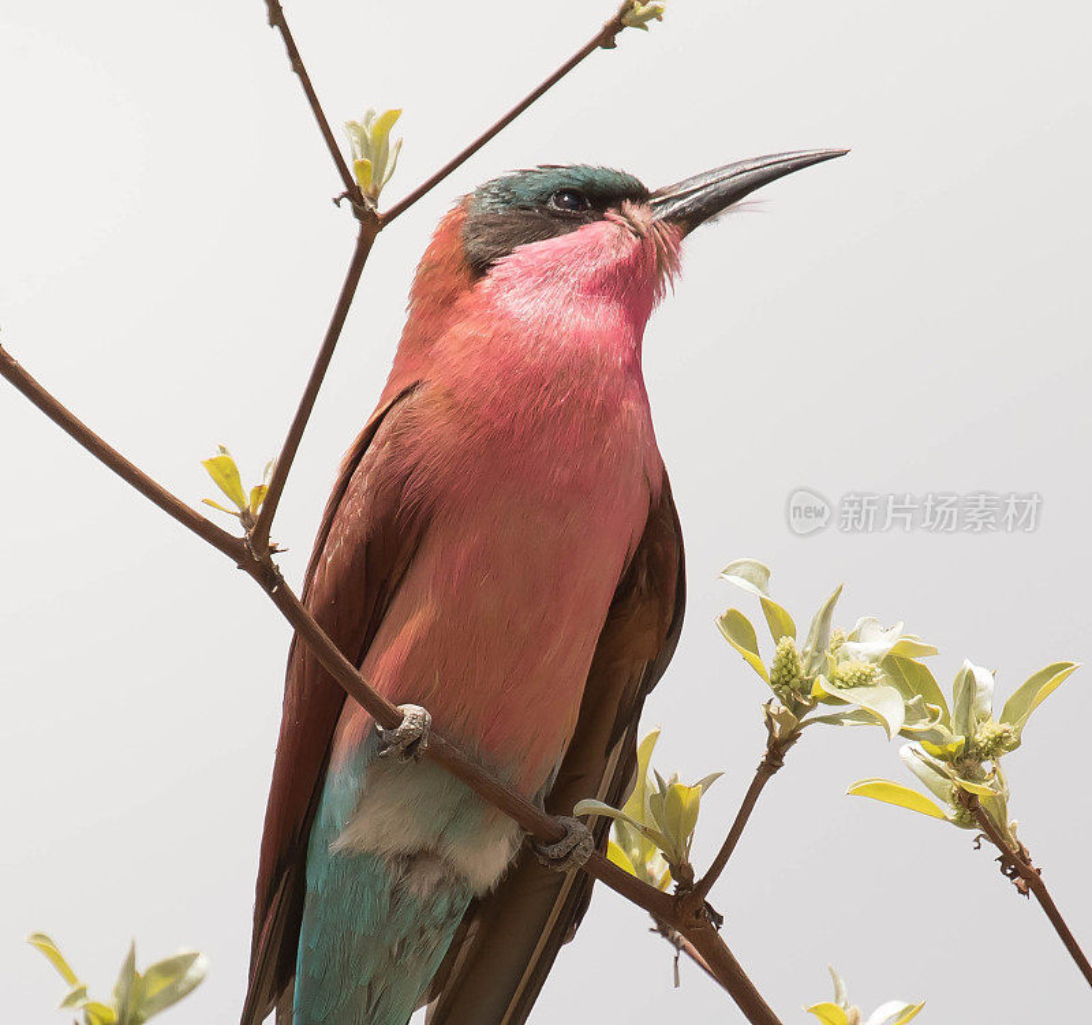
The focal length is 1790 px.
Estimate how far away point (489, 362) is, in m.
0.41
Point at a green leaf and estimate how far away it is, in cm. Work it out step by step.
Position in the image: (896, 796)
Opposite edges: (853, 784), (943, 814)
Span in pixels = √((943 − 853)² + (814 − 784)²) = 95 px
True span ≈ 1.7 cm
Distance from the camera = focal length × true span ÷ span in pixels = 1790 × 1.7 ÷ 95 = 32.0 cm
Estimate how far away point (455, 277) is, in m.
0.44
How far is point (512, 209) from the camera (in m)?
0.45
